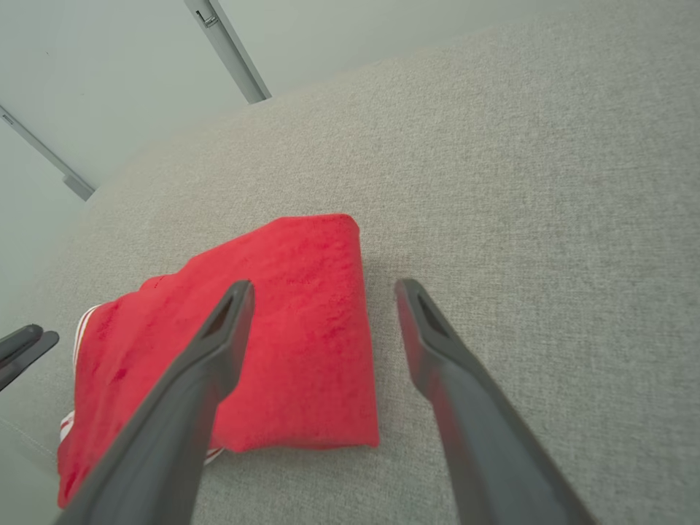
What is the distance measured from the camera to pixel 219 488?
0.187 meters

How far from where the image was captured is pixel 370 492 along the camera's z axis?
152 mm

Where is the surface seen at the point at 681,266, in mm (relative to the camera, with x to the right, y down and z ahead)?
(123, 1, 142)

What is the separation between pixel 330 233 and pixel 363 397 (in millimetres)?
71

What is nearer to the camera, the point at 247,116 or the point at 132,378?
the point at 132,378

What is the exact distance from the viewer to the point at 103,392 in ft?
0.594

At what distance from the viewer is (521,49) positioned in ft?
0.850

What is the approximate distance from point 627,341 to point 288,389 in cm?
12.5

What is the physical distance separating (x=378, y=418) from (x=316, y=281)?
0.067 meters

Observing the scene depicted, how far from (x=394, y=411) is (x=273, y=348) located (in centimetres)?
6.1

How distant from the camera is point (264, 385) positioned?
0.456 feet

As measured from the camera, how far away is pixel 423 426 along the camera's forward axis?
0.498 ft

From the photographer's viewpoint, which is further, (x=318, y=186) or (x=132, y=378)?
(x=318, y=186)

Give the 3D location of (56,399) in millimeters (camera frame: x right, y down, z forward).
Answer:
(-260, 123, 289)

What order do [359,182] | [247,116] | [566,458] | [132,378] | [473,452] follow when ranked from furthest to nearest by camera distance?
[247,116], [359,182], [132,378], [566,458], [473,452]

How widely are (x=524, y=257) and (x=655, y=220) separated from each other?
5.0cm

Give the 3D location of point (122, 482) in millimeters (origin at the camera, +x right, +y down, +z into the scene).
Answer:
(-35, 34, 52)

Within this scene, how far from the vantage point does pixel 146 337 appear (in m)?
0.184

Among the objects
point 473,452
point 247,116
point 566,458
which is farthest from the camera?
point 247,116

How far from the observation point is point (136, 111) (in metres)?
0.910

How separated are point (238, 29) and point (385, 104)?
0.567 metres

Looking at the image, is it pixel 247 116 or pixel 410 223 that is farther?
pixel 247 116

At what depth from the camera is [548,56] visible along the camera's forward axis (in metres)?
0.241
